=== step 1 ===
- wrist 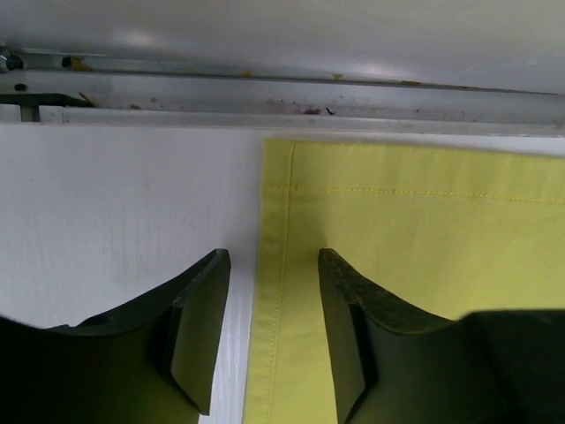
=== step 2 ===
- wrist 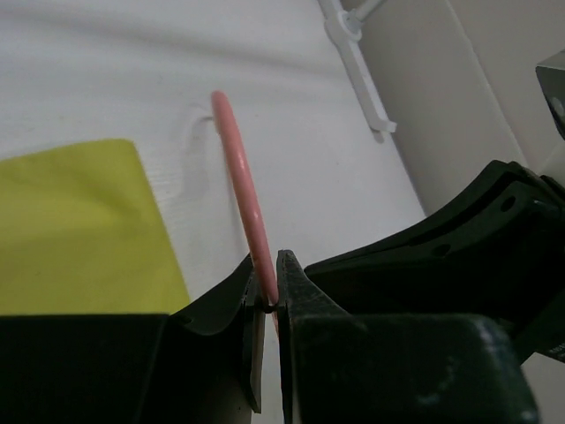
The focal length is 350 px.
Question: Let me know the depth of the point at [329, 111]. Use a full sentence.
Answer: The distance from the camera to the point at [329, 111] comes out to 46.1 centimeters.

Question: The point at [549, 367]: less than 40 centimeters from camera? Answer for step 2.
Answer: No

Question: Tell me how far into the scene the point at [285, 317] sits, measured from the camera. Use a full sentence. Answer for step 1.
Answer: Looking through the camera, the point at [285, 317] is about 16.1 centimeters away.

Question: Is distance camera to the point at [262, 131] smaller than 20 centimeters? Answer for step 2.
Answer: No

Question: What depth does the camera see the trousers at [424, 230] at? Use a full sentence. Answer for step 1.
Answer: As far as I can tell, the trousers at [424, 230] are 15.8 centimeters from the camera.

